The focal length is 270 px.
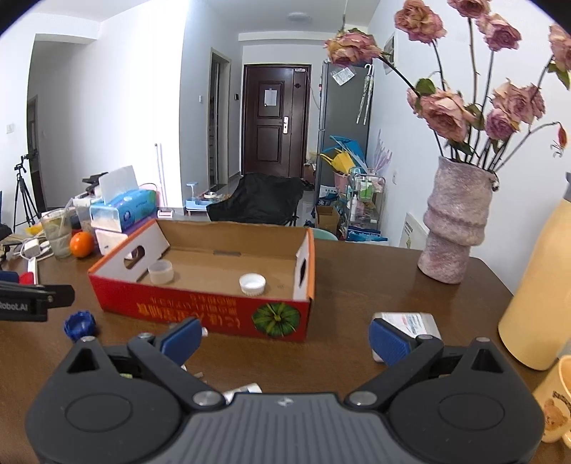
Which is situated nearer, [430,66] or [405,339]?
[405,339]

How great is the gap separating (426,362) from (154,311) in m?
0.35

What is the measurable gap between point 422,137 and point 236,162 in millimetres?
3745

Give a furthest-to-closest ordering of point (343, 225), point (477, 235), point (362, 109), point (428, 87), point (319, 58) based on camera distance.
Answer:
point (319, 58)
point (362, 109)
point (343, 225)
point (477, 235)
point (428, 87)

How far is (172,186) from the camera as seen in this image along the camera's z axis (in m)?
2.67

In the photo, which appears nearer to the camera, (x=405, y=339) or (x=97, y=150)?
(x=405, y=339)

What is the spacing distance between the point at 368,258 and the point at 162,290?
414mm

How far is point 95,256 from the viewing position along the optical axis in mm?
501

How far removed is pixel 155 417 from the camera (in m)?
0.04

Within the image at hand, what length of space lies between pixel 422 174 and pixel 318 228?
1.15 m

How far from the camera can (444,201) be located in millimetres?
417

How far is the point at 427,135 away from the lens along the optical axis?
112.8 centimetres

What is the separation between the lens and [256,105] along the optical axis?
13.464 ft

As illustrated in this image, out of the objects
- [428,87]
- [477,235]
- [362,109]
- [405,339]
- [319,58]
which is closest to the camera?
[405,339]

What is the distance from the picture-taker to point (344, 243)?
60.7 centimetres

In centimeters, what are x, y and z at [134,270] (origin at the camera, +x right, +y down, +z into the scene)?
(-27.0, 2.3, 41.8)

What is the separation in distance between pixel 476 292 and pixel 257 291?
0.44 meters

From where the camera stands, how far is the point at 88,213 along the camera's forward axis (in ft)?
1.65

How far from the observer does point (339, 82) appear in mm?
2385

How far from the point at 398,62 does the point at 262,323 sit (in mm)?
2033

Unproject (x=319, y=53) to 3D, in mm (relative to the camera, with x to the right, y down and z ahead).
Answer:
(556, -3441, 3465)

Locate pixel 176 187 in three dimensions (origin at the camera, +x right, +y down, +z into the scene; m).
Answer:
(-1.206, -0.768, 2.677)

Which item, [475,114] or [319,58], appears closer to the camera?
[475,114]
